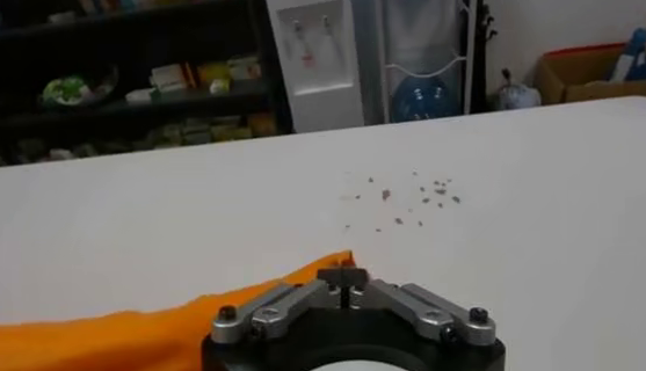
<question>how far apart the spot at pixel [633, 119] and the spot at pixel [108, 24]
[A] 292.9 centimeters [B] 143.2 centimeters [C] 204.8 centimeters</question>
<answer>[C] 204.8 centimeters</answer>
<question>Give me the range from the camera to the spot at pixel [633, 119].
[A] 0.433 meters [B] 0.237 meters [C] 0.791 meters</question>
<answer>[A] 0.433 meters</answer>
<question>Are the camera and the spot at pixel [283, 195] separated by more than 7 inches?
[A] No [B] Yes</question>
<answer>[B] Yes</answer>
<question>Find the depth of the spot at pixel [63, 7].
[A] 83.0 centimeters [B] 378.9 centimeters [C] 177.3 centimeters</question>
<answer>[C] 177.3 centimeters</answer>
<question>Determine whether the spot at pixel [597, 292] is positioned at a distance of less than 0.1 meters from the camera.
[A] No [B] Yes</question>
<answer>[A] No</answer>
